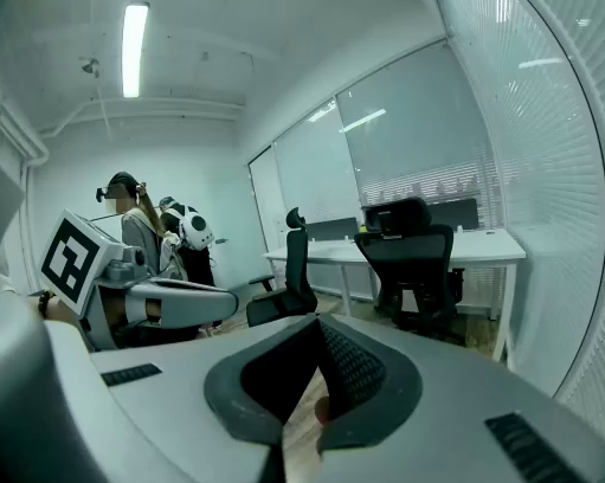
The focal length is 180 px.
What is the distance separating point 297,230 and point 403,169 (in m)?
1.073

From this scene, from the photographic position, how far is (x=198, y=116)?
8.877ft

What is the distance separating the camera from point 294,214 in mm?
1477

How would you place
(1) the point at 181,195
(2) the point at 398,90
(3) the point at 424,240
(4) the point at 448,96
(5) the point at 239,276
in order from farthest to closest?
(5) the point at 239,276
(1) the point at 181,195
(2) the point at 398,90
(4) the point at 448,96
(3) the point at 424,240

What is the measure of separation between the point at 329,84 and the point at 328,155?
851mm

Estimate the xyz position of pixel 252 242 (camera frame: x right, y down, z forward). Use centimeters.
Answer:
(-96.3, 1.9, 342.8)

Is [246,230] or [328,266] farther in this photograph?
[246,230]

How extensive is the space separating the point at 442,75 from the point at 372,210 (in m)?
1.377

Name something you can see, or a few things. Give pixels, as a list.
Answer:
- ceiling light strip (134, 33)

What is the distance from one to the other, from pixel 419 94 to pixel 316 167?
135.0cm

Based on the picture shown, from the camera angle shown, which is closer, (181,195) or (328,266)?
(328,266)

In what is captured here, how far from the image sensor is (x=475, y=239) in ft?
2.894

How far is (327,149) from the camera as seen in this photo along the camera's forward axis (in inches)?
73.88

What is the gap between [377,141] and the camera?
4.707ft

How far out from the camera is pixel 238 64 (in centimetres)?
188.8

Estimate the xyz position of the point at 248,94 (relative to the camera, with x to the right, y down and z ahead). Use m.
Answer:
(-1.067, -2.690, 2.631)

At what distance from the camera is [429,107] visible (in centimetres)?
100.6

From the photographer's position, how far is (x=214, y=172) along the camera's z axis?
3.010 metres
